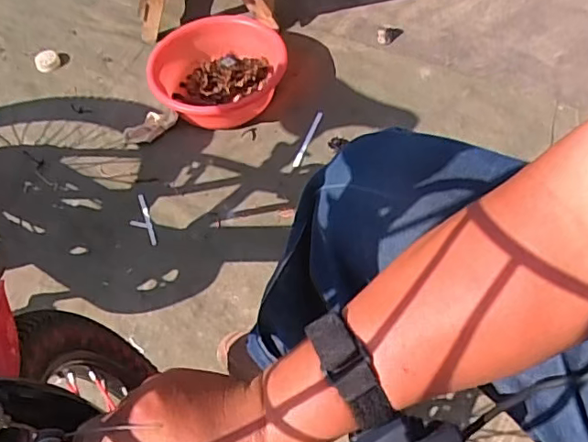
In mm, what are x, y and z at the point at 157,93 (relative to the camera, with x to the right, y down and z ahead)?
(-255, -238, 1013)

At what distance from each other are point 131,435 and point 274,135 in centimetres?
80.5

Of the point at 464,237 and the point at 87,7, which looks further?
the point at 87,7

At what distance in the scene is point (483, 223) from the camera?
0.969ft

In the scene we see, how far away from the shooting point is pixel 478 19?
1153mm

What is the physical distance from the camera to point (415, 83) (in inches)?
42.79

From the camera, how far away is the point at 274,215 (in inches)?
37.66

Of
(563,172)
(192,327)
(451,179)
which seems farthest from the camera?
(192,327)

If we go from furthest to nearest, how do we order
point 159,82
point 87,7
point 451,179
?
1. point 87,7
2. point 159,82
3. point 451,179

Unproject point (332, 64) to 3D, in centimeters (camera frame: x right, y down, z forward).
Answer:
(7.9, -31.8, 113.0)

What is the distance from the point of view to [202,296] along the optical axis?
2.849ft

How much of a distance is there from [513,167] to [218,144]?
73.5 cm

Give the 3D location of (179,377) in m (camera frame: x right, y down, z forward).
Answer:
(-0.070, 0.096, 0.333)

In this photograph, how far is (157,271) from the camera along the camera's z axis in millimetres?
893

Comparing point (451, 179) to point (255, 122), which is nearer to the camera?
point (451, 179)

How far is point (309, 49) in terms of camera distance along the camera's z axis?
46.14 inches

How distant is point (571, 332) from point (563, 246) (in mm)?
49

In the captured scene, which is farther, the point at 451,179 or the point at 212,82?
the point at 212,82

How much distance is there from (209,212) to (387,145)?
634mm

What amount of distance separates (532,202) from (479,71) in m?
0.875

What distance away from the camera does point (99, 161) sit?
1045mm

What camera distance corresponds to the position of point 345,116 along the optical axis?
1.070m

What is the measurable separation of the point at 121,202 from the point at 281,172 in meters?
0.298
